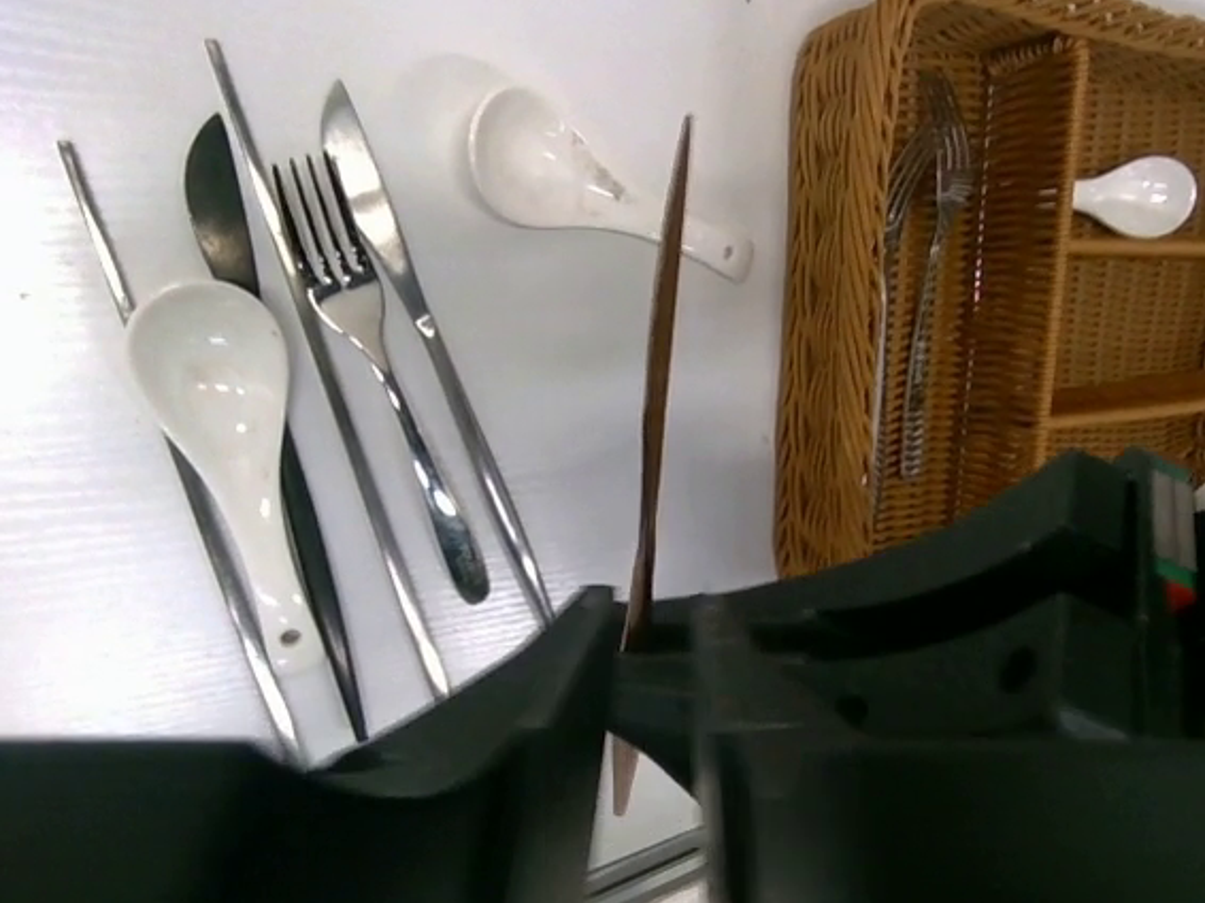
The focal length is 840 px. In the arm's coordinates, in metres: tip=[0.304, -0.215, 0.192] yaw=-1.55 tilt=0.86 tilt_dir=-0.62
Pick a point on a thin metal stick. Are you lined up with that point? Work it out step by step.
Thin metal stick: pixel (201, 505)
Where the gripper would land if lowered vertically: (377, 466)
Gap right in the picture ≈ -0.055 m
Gap up in the picture ≈ -0.008 m
Picture right, in the arm's axes = (cos(yaw), sin(yaw)) = (cos(-1.55), sin(-1.55)) = (0.021, -1.000)
Picture up, in the arm's axes = (-sin(yaw), cos(yaw)) = (1.000, 0.021)
Move = gap right × picture right + gap up × picture up = -0.055 × (0.021, -1.000) + (-0.008) × (1.000, 0.021) = (-0.009, 0.055) m
Goal = tip + move = (0.304, -0.215) + (-0.009, 0.055) = (0.295, -0.160) m
Length of the move = √((-0.009)² + 0.055²) = 0.056 m
Lined up (within 0.02 m)? 0.056 ≥ 0.02, so no
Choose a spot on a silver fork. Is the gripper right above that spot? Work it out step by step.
Silver fork: pixel (337, 273)
Where the gripper would land if lowered vertically: (377, 466)
Gap right in the picture ≈ -0.008 m
Gap up in the picture ≈ 0.064 m
Picture right, in the arm's axes = (cos(yaw), sin(yaw)) = (cos(-1.55), sin(-1.55)) = (0.021, -1.000)
Picture up, in the arm's axes = (-sin(yaw), cos(yaw)) = (1.000, 0.021)
Move = gap right × picture right + gap up × picture up = -0.008 × (0.021, -1.000) + 0.064 × (1.000, 0.021) = (0.064, 0.009) m
Goal = tip + move = (0.304, -0.215) + (0.064, 0.009) = (0.368, -0.206) m
Length of the move = √(0.064² + 0.009²) = 0.065 m
Lined up (within 0.02 m)? 0.065 ≥ 0.02, so no
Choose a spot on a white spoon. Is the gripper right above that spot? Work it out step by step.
White spoon: pixel (205, 346)
Where the gripper would land if lowered vertically: (377, 466)
Gap right in the picture ≈ -0.050 m
Gap up in the picture ≈ 0.042 m
Picture right, in the arm's axes = (cos(yaw), sin(yaw)) = (cos(-1.55), sin(-1.55)) = (0.021, -1.000)
Picture up, in the arm's axes = (-sin(yaw), cos(yaw)) = (1.000, 0.021)
Move = gap right × picture right + gap up × picture up = -0.050 × (0.021, -1.000) + 0.042 × (1.000, 0.021) = (0.041, 0.051) m
Goal = tip + move = (0.304, -0.215) + (0.041, 0.051) = (0.345, -0.164) m
Length of the move = √(0.041² + 0.051²) = 0.065 m
Lined up (within 0.02 m)? 0.065 ≥ 0.02, so no
